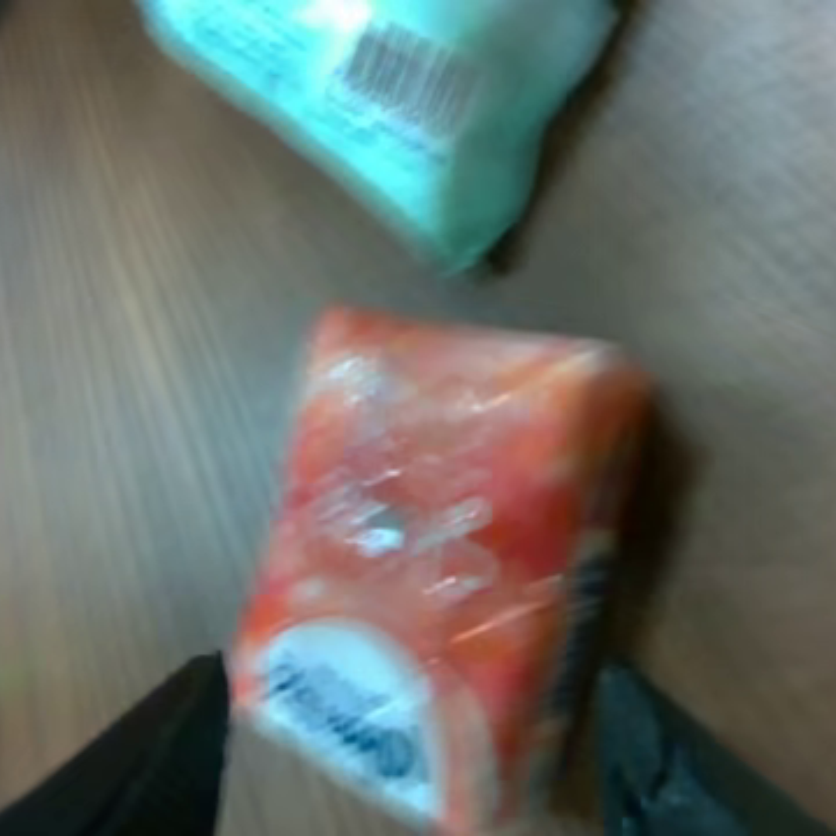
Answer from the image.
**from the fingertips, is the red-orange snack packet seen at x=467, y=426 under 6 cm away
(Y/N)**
Y

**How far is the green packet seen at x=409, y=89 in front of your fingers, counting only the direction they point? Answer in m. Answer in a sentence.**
The forward offset of the green packet seen at x=409, y=89 from the gripper's fingertips along the tool axis is 0.075 m.

